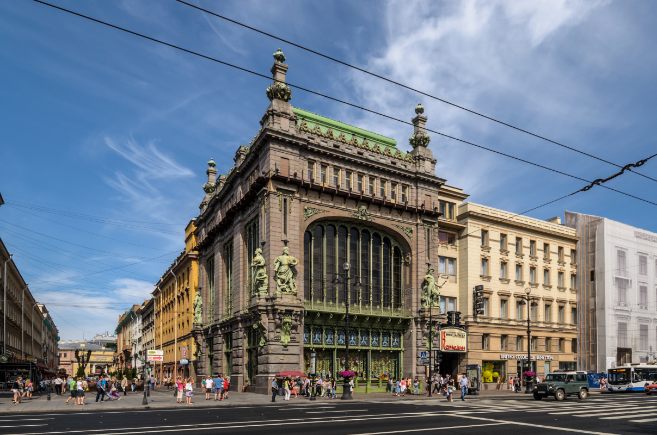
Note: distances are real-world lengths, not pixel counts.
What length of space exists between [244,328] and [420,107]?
25660mm

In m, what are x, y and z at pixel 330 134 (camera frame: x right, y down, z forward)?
(0.13, -6.83, 45.00)

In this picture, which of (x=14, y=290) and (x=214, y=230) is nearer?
(x=214, y=230)

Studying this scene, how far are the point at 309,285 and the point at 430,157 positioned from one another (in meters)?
17.3

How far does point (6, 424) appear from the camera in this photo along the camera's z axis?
20.2 m

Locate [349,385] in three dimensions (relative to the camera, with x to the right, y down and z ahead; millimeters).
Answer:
(1368, 10859, 35250)

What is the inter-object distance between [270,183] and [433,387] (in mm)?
22773

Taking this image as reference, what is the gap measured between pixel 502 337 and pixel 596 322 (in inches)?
580

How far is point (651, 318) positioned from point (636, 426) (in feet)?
183

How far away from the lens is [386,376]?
149 ft

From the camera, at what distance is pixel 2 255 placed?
57.9 meters

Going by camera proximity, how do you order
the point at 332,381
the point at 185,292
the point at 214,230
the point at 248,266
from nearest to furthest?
the point at 332,381, the point at 248,266, the point at 214,230, the point at 185,292

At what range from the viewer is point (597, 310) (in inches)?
2446

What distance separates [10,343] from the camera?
67.3 meters

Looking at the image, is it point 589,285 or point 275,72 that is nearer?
point 275,72

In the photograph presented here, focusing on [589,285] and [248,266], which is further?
[589,285]

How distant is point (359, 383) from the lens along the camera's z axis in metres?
43.6

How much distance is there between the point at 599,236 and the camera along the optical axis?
62344mm

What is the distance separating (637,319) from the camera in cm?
6556

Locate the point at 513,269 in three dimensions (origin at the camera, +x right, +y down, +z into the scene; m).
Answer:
(19.30, 5.48, 57.03)

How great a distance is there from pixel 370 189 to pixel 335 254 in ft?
21.7

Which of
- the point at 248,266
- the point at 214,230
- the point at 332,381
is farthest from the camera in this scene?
the point at 214,230

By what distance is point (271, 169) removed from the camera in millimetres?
40844
